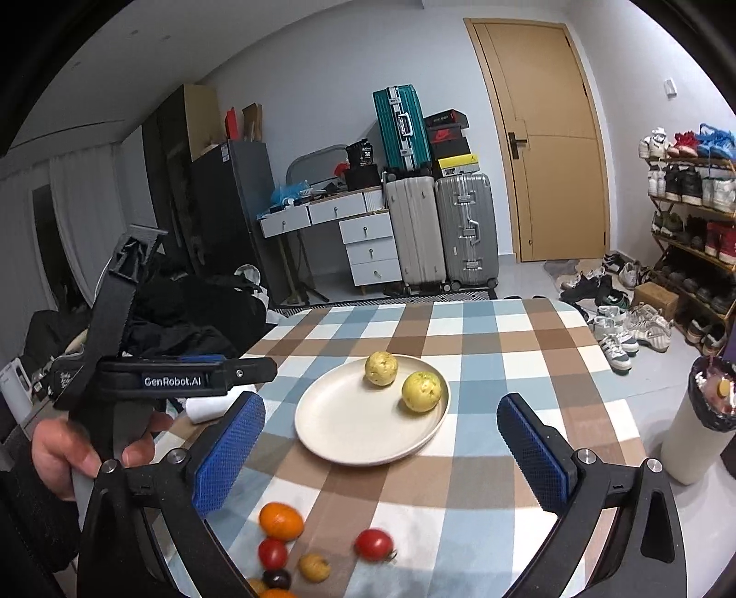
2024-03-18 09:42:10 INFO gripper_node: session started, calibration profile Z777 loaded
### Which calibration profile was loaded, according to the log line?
Z777

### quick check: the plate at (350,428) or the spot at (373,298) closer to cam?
Going with the plate at (350,428).

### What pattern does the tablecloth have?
checked in blue, brown and white

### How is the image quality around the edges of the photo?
The wide-angle lens bends the view and leaves the corners dark.

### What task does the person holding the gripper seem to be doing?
sorting fruit onto a plate

